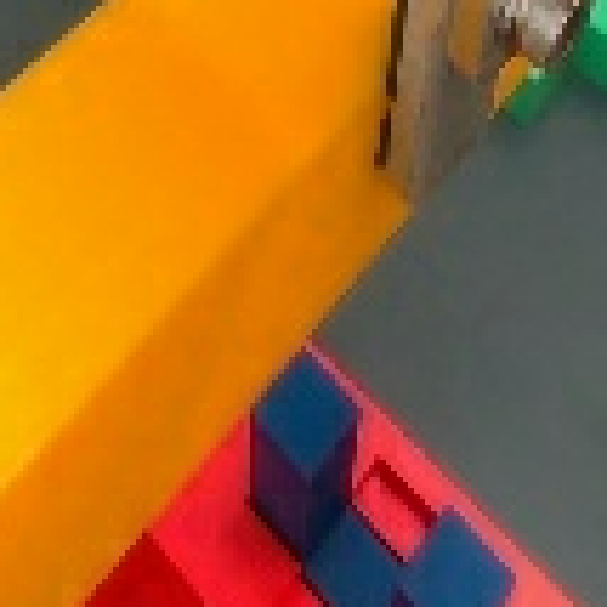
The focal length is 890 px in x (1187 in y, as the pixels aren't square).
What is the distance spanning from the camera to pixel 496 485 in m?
0.441

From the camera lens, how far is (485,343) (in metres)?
0.475

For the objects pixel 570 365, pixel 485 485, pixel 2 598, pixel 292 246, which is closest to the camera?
pixel 2 598

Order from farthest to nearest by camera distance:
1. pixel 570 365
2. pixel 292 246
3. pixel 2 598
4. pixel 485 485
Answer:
1. pixel 570 365
2. pixel 485 485
3. pixel 292 246
4. pixel 2 598

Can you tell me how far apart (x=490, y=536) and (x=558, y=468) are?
0.299 feet

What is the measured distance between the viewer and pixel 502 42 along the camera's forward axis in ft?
0.405

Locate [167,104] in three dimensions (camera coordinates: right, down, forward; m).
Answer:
(-0.021, -0.023, 0.137)

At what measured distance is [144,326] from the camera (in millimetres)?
121

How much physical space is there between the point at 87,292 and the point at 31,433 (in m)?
0.017

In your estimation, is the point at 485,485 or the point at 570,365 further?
the point at 570,365

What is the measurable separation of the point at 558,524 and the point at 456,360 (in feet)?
0.261

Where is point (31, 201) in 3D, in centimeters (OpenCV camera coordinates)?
(-4.0, -1.1, 12.8)

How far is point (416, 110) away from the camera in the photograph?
136 mm

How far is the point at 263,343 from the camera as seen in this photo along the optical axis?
149 millimetres

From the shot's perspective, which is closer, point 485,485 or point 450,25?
point 450,25

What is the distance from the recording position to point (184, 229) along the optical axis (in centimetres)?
12.8

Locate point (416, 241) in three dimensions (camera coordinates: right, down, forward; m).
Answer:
(0.064, -0.027, 0.503)

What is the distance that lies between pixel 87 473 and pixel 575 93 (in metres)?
0.489

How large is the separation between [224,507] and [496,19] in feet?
0.898

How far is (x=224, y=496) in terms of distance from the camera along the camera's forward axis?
373 millimetres

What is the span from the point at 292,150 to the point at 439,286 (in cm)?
36.3

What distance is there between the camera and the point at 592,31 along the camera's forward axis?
1.775ft
